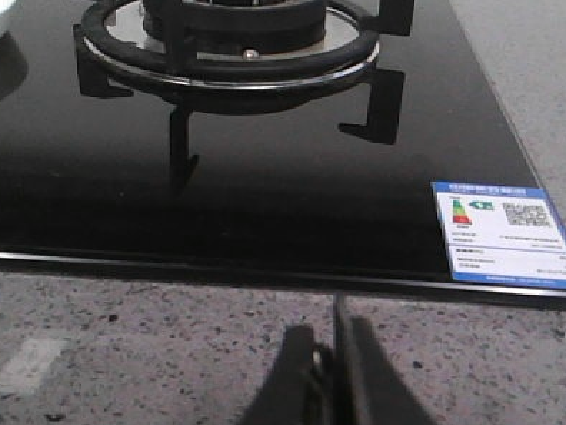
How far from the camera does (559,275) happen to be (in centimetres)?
23.6

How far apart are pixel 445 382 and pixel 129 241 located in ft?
0.376

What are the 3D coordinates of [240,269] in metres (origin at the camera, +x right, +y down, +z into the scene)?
(-0.014, 0.019, 0.235)

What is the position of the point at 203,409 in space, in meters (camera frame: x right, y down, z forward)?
(-0.021, 0.052, 0.190)

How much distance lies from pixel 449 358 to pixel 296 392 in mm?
130

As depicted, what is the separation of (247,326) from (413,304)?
0.055m

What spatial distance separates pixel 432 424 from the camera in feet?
0.270

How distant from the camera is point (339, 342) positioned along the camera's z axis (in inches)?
4.12

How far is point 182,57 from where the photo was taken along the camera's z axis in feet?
1.184

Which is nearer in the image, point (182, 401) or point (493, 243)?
point (182, 401)

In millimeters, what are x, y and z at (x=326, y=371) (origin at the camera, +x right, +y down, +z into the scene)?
(6, 21, 96)

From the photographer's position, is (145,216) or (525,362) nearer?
(525,362)

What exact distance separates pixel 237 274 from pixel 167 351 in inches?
1.48

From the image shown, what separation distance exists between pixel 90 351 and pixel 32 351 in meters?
0.016

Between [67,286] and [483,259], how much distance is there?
5.46 inches

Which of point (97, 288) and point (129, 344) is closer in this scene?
point (129, 344)

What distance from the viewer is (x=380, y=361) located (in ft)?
0.320

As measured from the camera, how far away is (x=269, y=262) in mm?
237

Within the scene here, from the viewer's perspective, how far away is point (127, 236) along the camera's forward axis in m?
0.247

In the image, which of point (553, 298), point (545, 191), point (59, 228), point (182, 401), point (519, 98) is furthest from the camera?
point (519, 98)

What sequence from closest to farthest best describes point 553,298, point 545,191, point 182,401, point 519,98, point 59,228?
point 182,401 → point 553,298 → point 59,228 → point 545,191 → point 519,98

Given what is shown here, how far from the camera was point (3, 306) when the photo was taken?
0.727ft

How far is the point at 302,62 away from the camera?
37.0 centimetres
